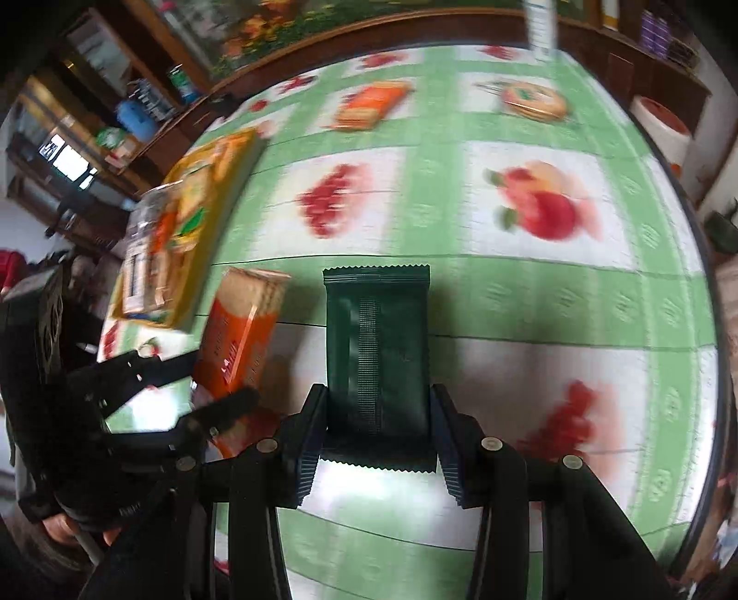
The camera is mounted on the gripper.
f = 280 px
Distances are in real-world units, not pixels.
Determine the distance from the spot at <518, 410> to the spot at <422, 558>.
around 10.7 centimetres
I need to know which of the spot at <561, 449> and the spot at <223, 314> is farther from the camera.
the spot at <223, 314>
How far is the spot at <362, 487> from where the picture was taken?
around 15.1 centimetres
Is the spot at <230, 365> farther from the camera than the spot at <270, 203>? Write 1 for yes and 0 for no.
0
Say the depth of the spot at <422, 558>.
around 12.4 centimetres
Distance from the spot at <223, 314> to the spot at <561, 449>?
around 22.4 centimetres
